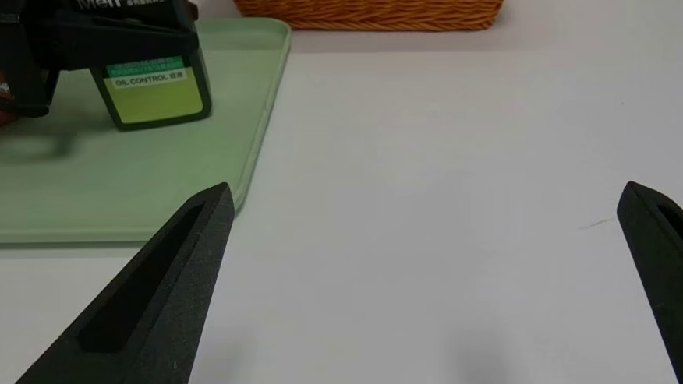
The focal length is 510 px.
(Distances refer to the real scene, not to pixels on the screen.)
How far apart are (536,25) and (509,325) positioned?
335mm

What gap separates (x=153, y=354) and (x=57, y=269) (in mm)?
213

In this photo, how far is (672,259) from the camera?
0.089 m

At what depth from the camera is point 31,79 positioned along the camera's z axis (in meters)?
0.281

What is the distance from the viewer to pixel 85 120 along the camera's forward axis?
360 millimetres

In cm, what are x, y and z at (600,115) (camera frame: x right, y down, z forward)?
(17.7, -5.2, 33.4)

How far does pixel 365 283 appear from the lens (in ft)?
0.776

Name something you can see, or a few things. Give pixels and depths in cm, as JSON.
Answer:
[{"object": "green-and-white label", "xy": [150, 86], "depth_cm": 33.2}]

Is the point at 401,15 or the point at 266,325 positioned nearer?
the point at 266,325

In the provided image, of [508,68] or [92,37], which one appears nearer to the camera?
[92,37]

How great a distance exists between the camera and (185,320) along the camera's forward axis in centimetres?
9.0

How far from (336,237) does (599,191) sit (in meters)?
0.151

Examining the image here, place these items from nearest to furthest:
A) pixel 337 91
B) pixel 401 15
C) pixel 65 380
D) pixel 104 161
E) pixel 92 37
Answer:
1. pixel 65 380
2. pixel 92 37
3. pixel 104 161
4. pixel 337 91
5. pixel 401 15

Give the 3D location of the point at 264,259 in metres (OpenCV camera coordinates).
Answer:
(-0.038, 0.034, 0.253)

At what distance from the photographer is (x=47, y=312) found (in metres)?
0.236

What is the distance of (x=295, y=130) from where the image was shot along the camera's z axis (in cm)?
34.0

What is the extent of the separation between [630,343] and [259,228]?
0.604 ft

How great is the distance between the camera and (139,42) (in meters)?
0.306
